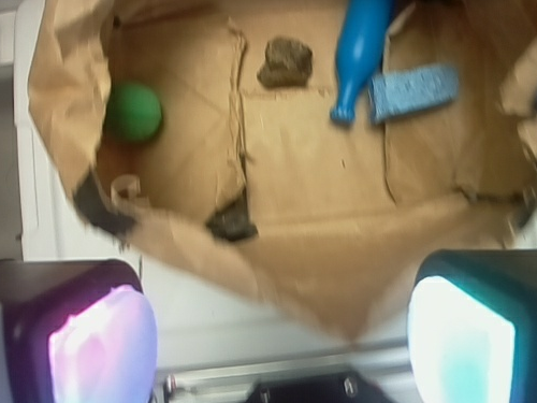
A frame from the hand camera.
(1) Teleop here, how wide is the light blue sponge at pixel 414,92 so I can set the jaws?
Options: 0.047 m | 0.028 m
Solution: 0.028 m
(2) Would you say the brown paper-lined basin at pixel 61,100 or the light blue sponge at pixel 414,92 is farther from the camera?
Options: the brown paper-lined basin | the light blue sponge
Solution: the light blue sponge
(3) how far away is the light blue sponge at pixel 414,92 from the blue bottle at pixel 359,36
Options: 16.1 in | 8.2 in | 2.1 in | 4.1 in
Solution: 2.1 in
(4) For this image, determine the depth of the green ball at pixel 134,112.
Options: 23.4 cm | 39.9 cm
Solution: 23.4 cm
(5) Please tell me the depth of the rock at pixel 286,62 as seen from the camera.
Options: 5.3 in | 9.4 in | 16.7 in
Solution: 9.4 in
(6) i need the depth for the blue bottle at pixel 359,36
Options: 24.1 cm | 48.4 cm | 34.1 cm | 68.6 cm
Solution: 24.1 cm
